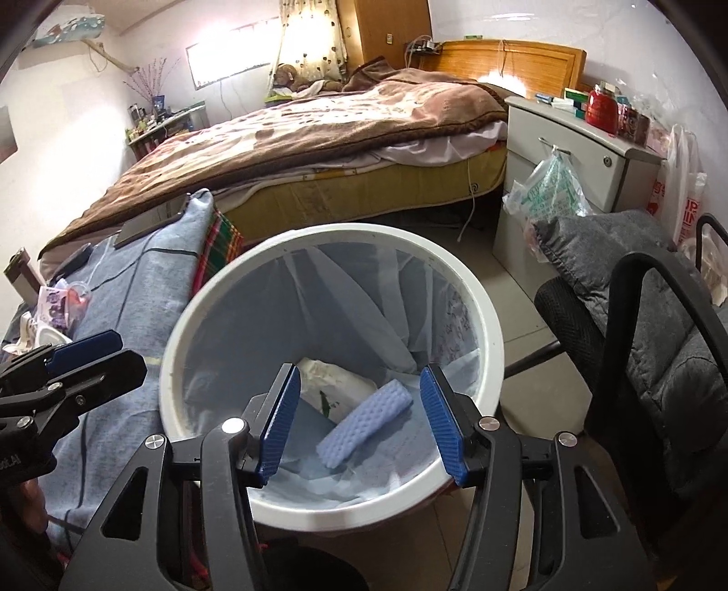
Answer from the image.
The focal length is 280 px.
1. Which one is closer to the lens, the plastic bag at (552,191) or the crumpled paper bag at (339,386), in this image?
The crumpled paper bag
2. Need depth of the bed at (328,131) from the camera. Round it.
75 cm
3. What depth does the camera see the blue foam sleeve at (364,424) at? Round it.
25 cm
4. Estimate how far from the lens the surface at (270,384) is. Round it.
27 cm
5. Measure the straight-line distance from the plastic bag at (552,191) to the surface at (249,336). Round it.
66 cm
